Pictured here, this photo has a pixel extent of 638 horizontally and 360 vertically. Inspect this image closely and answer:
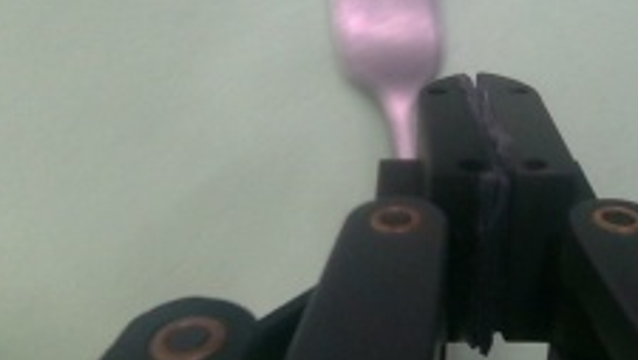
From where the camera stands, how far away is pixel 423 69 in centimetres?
13.9

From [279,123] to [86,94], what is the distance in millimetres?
40

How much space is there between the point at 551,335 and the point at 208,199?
0.256ft

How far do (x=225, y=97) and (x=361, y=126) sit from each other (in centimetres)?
3.0

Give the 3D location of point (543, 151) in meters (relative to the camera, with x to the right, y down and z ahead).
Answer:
(0.032, -0.004, 0.084)

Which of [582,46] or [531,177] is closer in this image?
[531,177]

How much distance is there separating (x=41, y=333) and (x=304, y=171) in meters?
0.060

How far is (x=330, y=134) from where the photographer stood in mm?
138

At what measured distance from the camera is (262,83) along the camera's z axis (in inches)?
5.51

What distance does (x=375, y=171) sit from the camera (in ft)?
0.447

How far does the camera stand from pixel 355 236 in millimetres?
76

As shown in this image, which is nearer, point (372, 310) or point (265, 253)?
point (372, 310)

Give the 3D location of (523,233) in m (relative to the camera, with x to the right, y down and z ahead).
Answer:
(0.028, 0.007, 0.081)

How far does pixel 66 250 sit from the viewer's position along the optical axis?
13.4cm

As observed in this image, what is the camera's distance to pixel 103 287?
0.434 ft

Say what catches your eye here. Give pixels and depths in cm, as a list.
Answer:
- fork (387, 18): 14.2 cm

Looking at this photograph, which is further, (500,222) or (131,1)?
(131,1)

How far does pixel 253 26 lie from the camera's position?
0.142m
